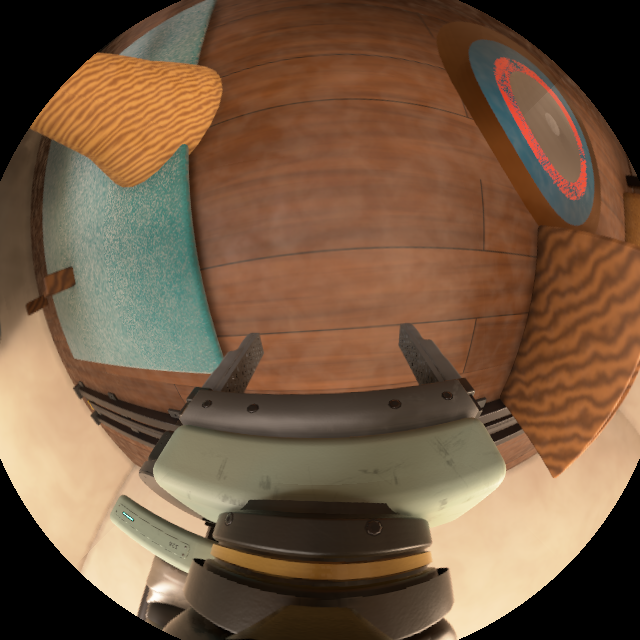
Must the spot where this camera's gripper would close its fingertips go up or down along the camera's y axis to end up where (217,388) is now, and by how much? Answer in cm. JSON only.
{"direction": "down", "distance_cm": 2.2}

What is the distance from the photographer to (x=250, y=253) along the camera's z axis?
1.002 feet

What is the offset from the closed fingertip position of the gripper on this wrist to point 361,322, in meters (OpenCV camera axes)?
(0.061, -0.011, 0.179)

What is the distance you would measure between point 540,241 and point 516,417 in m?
0.42

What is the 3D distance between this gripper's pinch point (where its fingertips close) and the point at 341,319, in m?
0.18

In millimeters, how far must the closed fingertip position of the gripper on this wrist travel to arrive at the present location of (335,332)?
189

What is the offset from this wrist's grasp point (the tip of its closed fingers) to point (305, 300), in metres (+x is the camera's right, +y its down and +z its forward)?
(-0.031, -0.046, 0.169)

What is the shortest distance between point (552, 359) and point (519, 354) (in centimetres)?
11.0

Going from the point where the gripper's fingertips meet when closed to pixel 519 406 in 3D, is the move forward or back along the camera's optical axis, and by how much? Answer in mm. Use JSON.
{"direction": "forward", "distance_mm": 155}

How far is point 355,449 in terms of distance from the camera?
0.05 m

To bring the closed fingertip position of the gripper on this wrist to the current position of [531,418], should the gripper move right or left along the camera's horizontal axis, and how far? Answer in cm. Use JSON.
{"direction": "right", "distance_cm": 48.1}

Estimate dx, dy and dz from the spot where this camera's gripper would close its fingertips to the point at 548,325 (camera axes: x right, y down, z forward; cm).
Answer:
(46.3, -0.4, 8.4)

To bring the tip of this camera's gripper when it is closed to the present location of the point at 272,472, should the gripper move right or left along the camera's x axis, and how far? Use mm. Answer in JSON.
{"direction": "left", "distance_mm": 20}

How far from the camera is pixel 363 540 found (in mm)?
23

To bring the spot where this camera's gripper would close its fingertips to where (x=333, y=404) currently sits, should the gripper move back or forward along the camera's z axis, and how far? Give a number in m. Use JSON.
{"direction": "back", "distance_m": 0.094}

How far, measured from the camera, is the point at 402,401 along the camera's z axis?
0.215ft

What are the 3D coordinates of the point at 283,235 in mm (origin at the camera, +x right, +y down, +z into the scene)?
(-54, -126, 293)

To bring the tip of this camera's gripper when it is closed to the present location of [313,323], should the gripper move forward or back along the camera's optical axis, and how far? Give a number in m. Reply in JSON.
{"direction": "forward", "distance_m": 0.184}

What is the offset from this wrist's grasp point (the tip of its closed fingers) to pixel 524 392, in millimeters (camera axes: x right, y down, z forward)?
(480, 158, 146)

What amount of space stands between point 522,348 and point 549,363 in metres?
0.10
